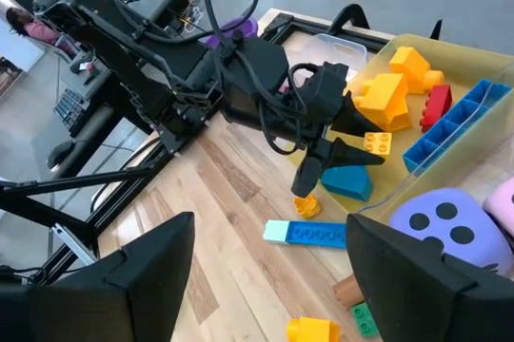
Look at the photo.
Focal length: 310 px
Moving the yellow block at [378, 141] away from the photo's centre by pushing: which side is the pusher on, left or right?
left
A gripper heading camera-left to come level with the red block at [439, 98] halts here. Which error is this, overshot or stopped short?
overshot
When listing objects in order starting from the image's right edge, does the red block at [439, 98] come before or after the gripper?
before
